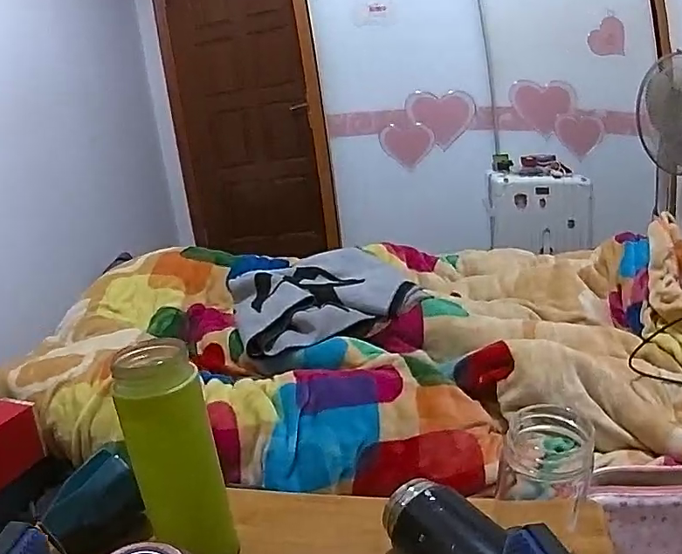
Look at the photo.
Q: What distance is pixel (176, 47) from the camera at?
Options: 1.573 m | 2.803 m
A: 2.803 m
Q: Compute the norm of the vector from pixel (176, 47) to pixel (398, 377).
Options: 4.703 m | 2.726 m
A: 2.726 m
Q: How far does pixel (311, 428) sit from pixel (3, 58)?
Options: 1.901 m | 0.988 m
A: 1.901 m
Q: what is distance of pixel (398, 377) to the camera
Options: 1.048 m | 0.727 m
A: 0.727 m
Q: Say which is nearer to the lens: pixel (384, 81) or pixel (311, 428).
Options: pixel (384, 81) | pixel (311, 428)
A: pixel (311, 428)
